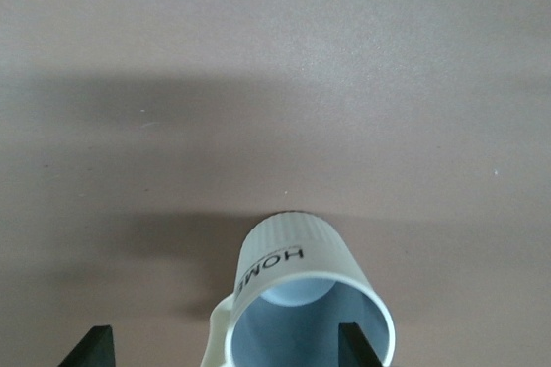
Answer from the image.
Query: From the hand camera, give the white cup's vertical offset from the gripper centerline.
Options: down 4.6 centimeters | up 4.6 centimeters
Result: down 4.6 centimeters
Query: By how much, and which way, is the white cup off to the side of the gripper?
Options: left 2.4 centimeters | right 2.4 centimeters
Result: right 2.4 centimeters
